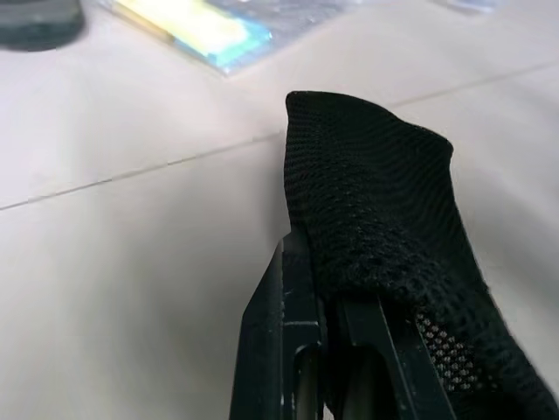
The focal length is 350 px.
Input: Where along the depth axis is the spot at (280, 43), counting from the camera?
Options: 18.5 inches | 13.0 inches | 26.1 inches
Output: 13.0 inches
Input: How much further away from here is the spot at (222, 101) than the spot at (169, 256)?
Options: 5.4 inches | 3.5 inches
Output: 3.5 inches
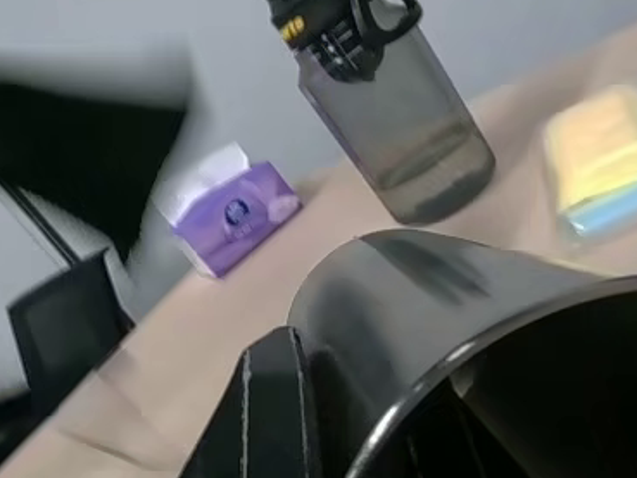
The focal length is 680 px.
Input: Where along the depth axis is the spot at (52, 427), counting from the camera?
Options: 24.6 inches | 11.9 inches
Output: 24.6 inches
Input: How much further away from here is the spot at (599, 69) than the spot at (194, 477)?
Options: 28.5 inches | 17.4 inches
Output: 17.4 inches
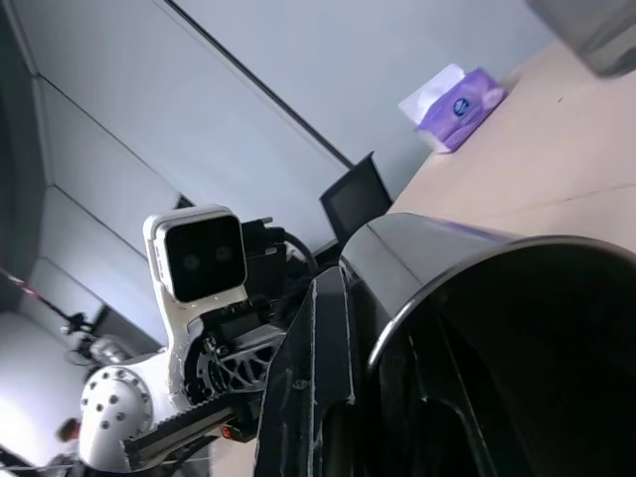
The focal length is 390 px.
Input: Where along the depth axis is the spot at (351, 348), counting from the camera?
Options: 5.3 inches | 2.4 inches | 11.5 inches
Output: 2.4 inches
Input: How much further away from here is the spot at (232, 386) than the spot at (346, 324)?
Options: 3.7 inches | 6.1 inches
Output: 3.7 inches
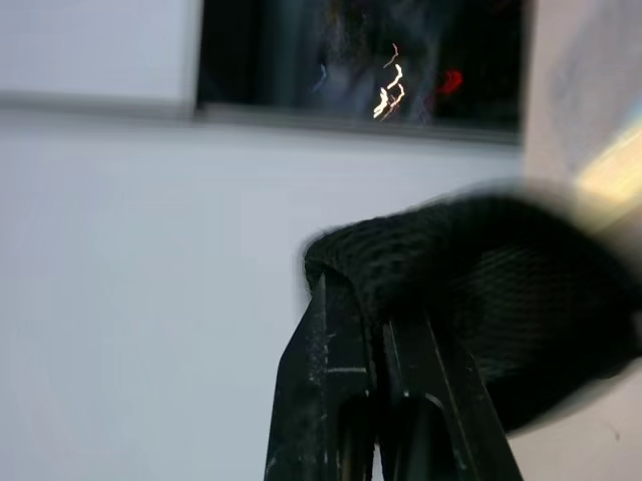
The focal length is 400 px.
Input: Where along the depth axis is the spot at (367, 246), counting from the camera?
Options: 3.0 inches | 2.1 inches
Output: 3.0 inches
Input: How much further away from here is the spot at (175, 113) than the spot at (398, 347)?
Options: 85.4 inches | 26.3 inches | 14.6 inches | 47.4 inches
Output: 26.3 inches
